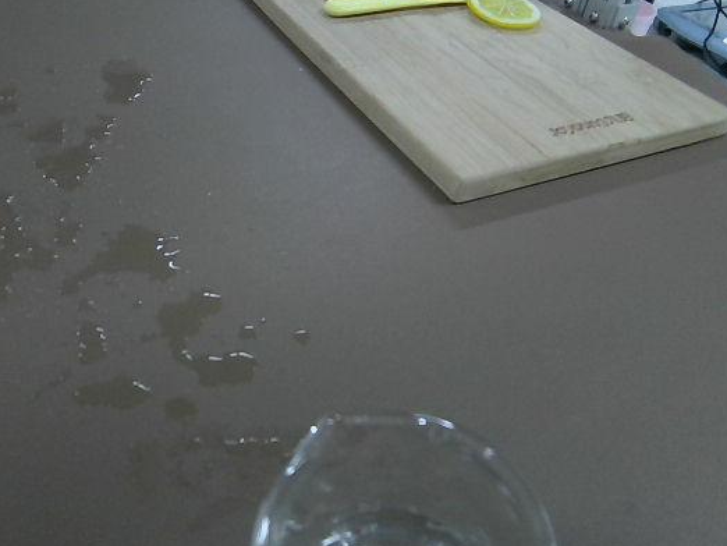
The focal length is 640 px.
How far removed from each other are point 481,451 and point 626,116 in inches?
11.62

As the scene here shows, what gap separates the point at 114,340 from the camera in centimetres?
26.1

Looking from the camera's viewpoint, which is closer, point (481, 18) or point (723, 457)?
point (723, 457)

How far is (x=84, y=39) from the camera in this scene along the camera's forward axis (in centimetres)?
45.1

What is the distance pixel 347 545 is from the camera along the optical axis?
18.7 cm

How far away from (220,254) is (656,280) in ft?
0.72

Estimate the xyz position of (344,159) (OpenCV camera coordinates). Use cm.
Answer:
(-1.1, -6.7, 38.0)

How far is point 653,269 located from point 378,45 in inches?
9.75

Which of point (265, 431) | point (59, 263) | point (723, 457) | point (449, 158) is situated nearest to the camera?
point (265, 431)

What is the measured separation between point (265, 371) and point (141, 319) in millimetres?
59

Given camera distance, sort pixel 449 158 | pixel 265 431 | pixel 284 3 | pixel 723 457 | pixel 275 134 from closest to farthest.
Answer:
pixel 265 431 < pixel 723 457 < pixel 449 158 < pixel 275 134 < pixel 284 3

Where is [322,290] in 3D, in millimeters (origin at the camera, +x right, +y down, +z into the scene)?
(-19, 8, 298)

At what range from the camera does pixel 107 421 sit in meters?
0.23

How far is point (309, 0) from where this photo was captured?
508 mm

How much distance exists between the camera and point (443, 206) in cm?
35.8

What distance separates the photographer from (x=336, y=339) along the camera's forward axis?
27.8 cm

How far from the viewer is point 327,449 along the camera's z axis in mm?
217

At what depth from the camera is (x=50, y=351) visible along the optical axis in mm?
253

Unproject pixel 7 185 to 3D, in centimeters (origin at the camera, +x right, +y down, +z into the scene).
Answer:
(-18.4, -4.5, 32.3)

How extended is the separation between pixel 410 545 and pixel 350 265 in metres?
0.15

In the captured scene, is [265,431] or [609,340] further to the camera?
[609,340]

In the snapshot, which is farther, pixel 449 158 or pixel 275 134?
pixel 275 134

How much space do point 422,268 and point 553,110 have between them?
0.567 feet
